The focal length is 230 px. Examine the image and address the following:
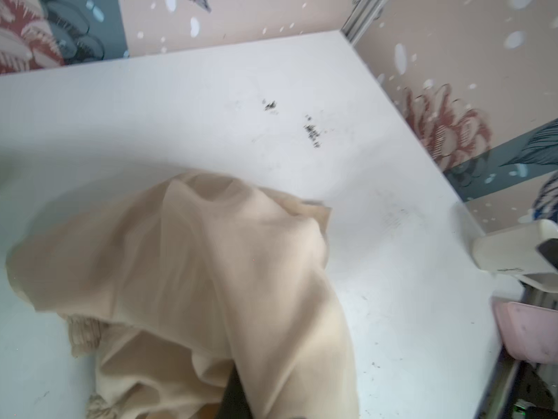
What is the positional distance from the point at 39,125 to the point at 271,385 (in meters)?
0.37

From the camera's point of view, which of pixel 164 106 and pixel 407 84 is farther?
pixel 407 84

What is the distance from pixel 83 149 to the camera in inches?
10.47

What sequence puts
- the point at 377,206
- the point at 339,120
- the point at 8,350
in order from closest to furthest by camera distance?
the point at 8,350, the point at 377,206, the point at 339,120

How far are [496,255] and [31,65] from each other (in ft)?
2.62

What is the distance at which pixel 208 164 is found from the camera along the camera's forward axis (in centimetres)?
33.3

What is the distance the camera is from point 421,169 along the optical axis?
0.56 metres

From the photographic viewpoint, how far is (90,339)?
0.681 feet

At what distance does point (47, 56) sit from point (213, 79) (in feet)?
0.73

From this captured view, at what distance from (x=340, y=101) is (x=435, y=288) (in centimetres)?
38.1

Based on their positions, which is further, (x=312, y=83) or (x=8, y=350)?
(x=312, y=83)

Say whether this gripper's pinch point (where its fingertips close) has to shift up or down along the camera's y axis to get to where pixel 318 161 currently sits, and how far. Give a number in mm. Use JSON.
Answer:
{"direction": "up", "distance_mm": 129}

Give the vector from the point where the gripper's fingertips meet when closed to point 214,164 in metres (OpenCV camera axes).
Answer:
(-0.086, -0.111, 0.243)

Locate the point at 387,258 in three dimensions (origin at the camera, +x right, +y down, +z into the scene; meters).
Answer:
(0.182, 0.077, 0.424)

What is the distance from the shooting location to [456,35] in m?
0.51

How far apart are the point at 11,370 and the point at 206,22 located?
491mm

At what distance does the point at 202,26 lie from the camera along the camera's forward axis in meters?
0.39

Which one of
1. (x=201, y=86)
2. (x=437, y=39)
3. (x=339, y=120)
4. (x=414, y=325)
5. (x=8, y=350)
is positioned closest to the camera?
(x=8, y=350)

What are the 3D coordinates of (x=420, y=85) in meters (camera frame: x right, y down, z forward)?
(0.335, -0.279, 0.596)

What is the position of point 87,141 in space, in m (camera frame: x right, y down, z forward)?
(-0.241, -0.080, 0.271)

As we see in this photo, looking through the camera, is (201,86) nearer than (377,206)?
Yes

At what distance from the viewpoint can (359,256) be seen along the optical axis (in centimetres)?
39.8

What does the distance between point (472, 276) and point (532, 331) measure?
0.368ft

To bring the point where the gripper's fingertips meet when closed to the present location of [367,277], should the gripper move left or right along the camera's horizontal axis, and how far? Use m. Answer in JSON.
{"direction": "right", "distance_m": 0.147}

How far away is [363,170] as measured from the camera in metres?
0.47

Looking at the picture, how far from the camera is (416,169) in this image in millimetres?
546

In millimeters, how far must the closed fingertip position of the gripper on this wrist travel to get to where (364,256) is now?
343
